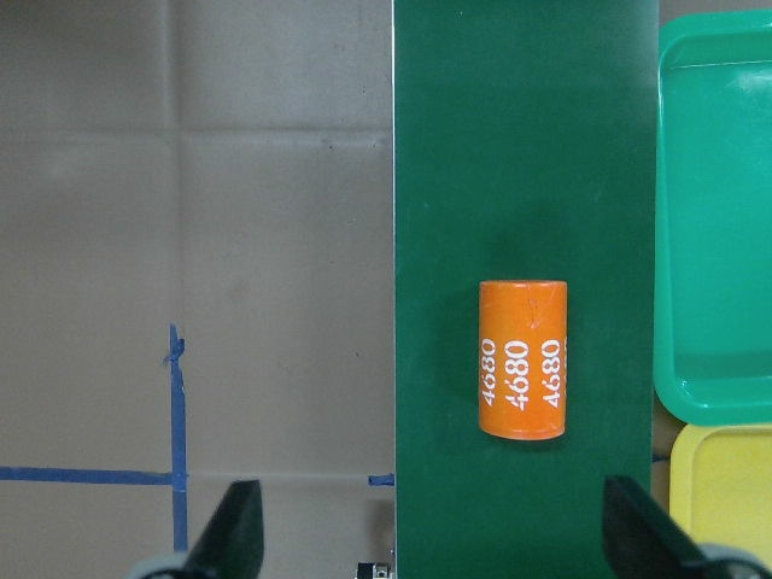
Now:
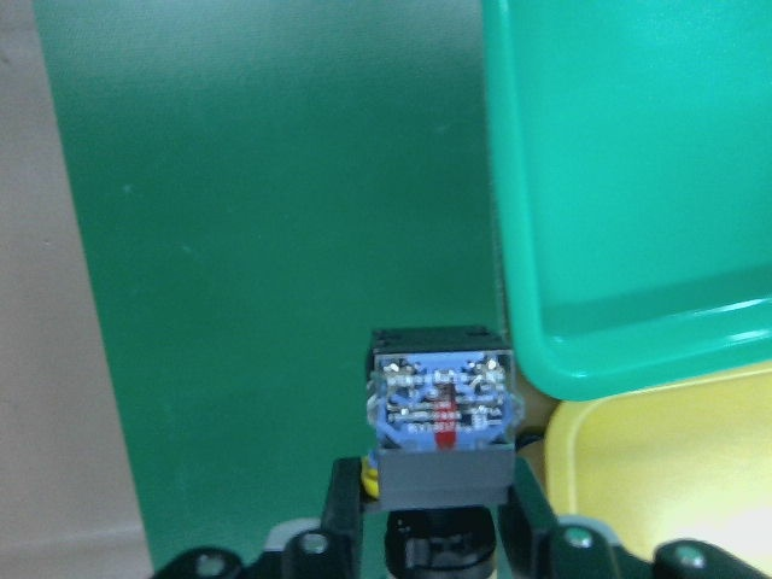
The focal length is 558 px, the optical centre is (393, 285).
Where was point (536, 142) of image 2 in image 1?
[676, 235]
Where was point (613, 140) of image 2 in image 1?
[734, 238]
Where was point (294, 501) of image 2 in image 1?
[500, 454]
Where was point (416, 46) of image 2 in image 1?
[616, 168]
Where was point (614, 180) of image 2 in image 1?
[734, 267]
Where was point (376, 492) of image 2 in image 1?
on the gripper
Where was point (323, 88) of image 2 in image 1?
[556, 189]
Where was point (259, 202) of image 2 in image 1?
[507, 252]
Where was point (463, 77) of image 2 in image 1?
[643, 189]
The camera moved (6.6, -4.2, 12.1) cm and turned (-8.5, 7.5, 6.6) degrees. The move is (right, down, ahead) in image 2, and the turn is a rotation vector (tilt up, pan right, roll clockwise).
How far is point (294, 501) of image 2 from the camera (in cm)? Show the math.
Match in image 1: (500, 454)
Lens distortion: small
With the camera's turn undone = (500, 454) rotated by (8.5, -7.5, -6.6) degrees = (437, 356)
Parallax in y = 356 - 501 = -145 px
Pixels from centre = 356 - 285 = 71 px
Depth = (focal length * move down - pixels from centre * move ahead) / parallax = (558 * (-4.2) - 71 * 12.1) / (-145) = (-2343.6 - 859.1) / (-145) = -3202.7 / (-145) = 22.1 cm
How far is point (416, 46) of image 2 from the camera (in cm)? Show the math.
Match in image 1: (616, 168)
Lens distortion: small
With the camera's turn undone = (616, 168) rotated by (8.5, -7.5, -6.6) degrees = (524, 64)
Parallax in x = 524 - 416 = 108 px
Pixels from centre = 524 - 393 = 131 px
Depth = (focal length * move right - pixels from centre * move ahead) / parallax = (558 * 6.6 - 131 * 12.1) / 108 = (3682.8 - 1585.1) / 108 = 2097.7 / 108 = 19.4 cm
